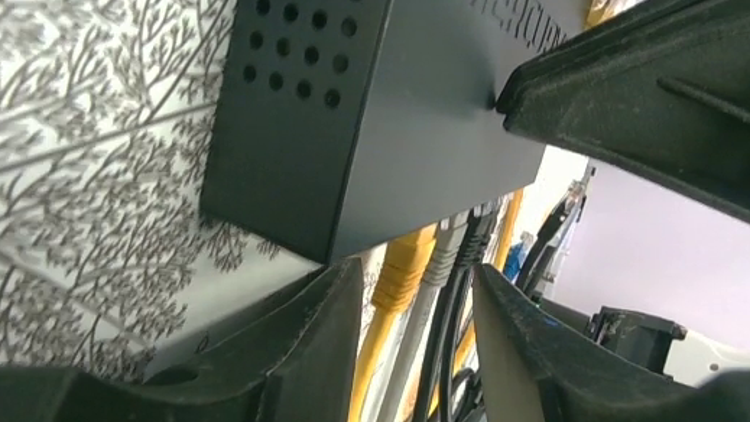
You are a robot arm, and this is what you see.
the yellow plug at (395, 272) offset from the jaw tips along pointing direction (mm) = 10
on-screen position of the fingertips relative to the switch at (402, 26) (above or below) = below
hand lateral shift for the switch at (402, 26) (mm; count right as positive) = -1
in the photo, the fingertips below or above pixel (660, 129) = below
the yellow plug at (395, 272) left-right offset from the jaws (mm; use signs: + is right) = -6
